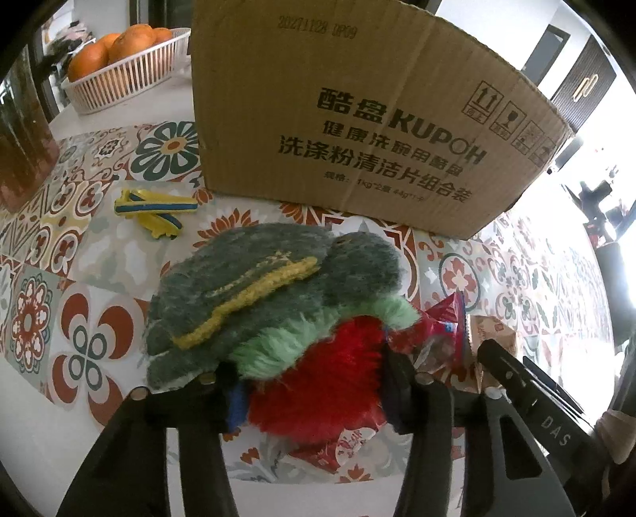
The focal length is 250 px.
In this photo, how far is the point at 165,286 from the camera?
86 millimetres

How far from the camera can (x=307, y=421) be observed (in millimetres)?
83

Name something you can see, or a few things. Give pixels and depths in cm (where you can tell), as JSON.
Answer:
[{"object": "tablecloth", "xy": [99, 254]}, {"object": "red pompom", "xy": [318, 382], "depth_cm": 8.4}]

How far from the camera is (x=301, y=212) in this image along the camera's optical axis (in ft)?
0.583

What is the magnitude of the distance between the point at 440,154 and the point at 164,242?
0.187 metres

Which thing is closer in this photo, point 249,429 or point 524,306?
point 249,429

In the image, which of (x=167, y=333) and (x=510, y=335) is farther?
(x=510, y=335)

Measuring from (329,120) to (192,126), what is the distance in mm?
183

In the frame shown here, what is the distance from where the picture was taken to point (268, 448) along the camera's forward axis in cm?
11.0

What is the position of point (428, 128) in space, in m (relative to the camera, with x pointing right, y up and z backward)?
(0.060, 0.075, -0.103)

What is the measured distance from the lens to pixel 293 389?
8.5 cm

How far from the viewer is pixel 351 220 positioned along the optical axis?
0.183 metres

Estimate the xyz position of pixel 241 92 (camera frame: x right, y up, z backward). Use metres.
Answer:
(-0.036, 0.087, -0.092)

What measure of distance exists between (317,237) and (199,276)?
0.049 metres

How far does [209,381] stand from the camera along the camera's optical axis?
73mm

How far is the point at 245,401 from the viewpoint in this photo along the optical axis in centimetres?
8.0

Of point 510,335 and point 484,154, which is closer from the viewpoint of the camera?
point 484,154

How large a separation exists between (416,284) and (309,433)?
0.131 m
